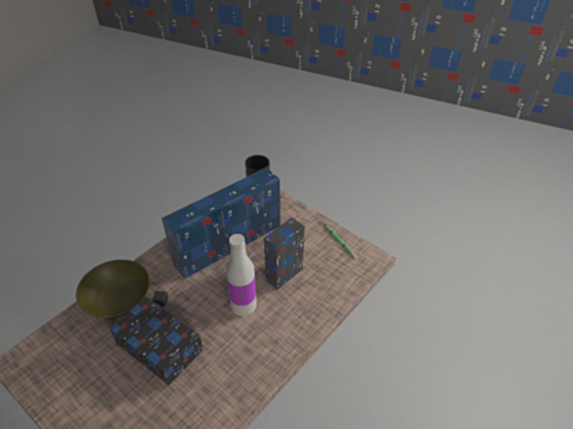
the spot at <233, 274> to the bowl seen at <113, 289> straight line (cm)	34
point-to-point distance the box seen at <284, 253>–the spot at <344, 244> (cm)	23
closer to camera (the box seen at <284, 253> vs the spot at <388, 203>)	box seen at <284, 253>
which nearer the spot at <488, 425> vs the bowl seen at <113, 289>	bowl seen at <113, 289>
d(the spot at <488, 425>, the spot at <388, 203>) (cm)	121
